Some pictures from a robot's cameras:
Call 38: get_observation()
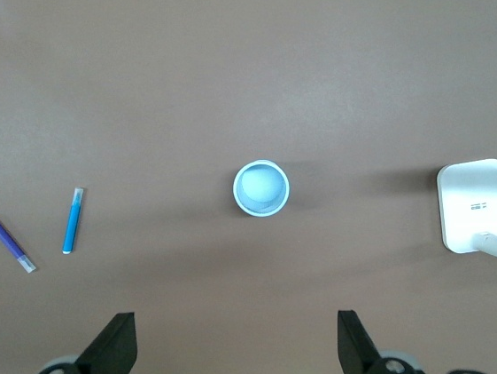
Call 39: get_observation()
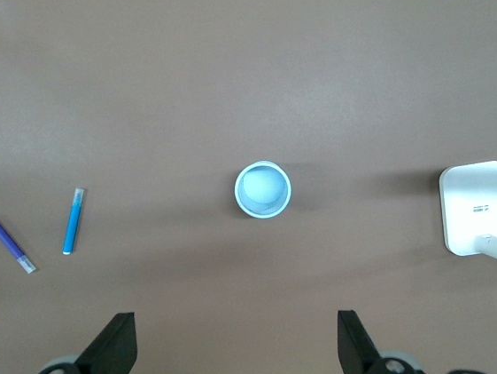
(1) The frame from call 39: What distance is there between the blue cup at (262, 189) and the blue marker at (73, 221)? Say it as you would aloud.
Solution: three hundred sixty-eight millimetres
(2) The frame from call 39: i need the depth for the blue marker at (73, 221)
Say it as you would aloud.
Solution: six hundred sixty-three millimetres
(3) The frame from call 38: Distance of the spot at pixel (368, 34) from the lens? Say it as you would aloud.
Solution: six hundred six millimetres
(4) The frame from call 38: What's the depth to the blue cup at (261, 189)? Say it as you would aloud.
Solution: six hundred thirty-nine millimetres
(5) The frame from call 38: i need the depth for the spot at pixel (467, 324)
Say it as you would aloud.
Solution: six hundred fifty-seven millimetres
